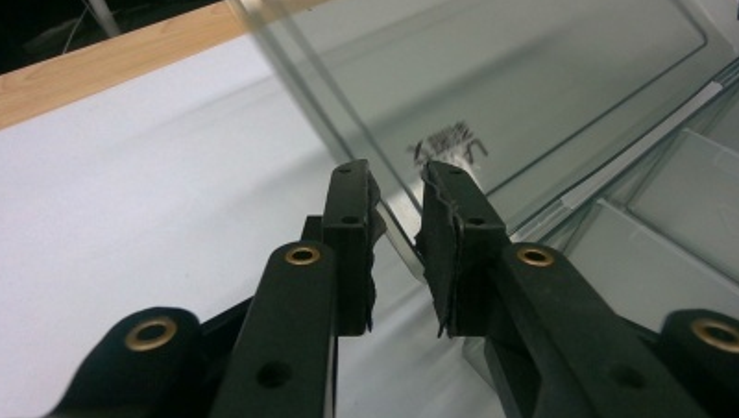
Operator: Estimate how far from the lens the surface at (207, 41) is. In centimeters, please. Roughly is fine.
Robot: around 29 centimeters
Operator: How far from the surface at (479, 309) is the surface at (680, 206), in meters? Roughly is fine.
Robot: around 0.11 meters
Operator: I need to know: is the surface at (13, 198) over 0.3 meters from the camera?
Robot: no
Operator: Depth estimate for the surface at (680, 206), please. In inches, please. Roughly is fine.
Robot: around 6 inches
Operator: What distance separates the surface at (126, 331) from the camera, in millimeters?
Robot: around 62 millimeters
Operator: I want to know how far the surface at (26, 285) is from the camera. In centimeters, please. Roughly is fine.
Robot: around 15 centimeters
